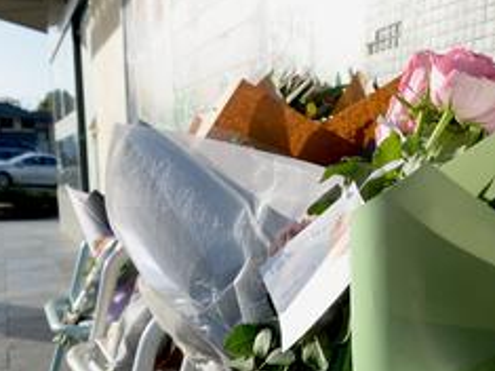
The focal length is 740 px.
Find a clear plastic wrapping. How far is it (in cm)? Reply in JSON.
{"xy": [203, 226], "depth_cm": 78.5}
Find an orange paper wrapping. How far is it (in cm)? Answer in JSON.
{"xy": [293, 127], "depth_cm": 94.5}
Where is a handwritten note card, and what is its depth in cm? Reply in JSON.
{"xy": [312, 270], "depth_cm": 69.8}
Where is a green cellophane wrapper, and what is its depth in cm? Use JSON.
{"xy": [464, 296], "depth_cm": 52.6}
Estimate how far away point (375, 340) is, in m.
0.56
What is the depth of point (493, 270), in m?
0.52
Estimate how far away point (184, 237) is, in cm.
79.5
